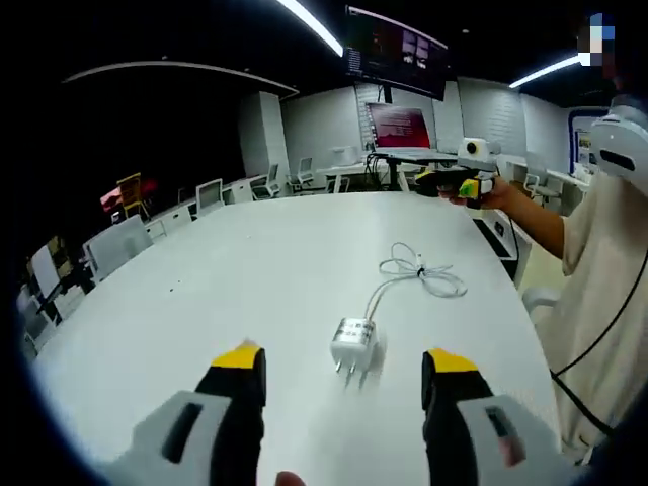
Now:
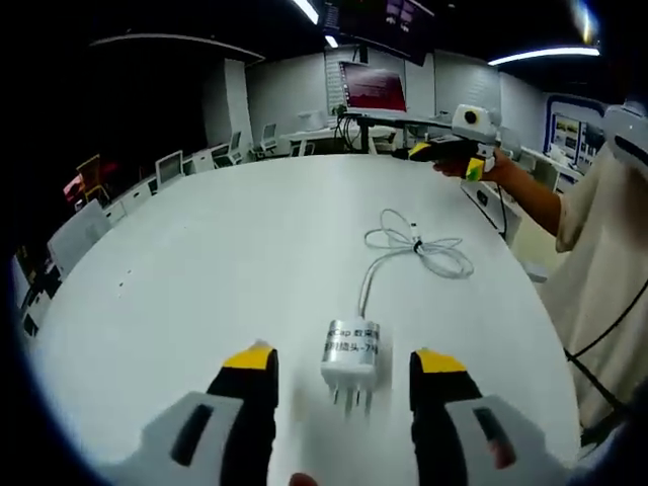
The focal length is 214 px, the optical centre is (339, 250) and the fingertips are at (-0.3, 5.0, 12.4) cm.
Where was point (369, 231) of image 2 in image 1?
[383, 261]
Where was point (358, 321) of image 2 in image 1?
[362, 319]
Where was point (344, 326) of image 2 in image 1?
[350, 321]
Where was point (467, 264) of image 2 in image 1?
[461, 286]
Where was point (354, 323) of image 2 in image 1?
[358, 320]
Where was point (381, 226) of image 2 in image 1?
[392, 257]
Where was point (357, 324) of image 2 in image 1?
[360, 320]
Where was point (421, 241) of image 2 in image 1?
[423, 268]
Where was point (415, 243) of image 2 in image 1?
[418, 270]
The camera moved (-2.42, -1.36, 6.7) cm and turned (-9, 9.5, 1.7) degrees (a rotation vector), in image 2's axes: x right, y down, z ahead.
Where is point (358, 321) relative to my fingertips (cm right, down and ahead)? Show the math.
In image 1: (362, 319)
Lens distortion: small
With the camera's turn undone = (362, 319) rotated by (9, -9.5, -1.7) degrees = (328, 283)
Disparity in y = 283 - 321 = -38 px
Pixels from centre = 283 - 250 = 33 px
Depth = (focal length · move down - pixels from centre · move ahead) / disparity = (214 · (-1.36) - 33 · 6.7) / (-38) = (-291.04 - 221.1) / (-38) = -512.14 / (-38) = 13.5 cm
Right of the camera ≈ 1.3 cm
Down from the camera ≈ 4.7 cm
Offset = (right, down, depth) - fingertips = (1.3, 4.7, 13.5) - (-0.3, 5.0, 12.4) = (1.6, -0.3, 1.1) cm
Between the fingers? maybe
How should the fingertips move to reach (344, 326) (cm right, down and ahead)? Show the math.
In image 1: (350, 321)
Lens distortion: small
With the camera's turn undone = (350, 321) rotated by (9, -9.5, -1.7) degrees = (316, 286)
Disparity in y = 286 - 326 = -40 px
Pixels from centre = 286 - 250 = 36 px
Depth = (focal length · move down - pixels from centre · move ahead) / disparity = (214 · (-1.36) - 36 · 6.7) / (-40) = (-291.04 - 241.2) / (-40) = -532.24 / (-40) = 13.3 cm
Right of the camera ≈ 0.4 cm
Down from the camera ≈ 5.0 cm
Offset = (right, down, depth) - fingertips = (0.4, 5.0, 13.3) - (-0.3, 5.0, 12.4) = (0.7, 0.0, 0.9) cm
Between the fingers? maybe
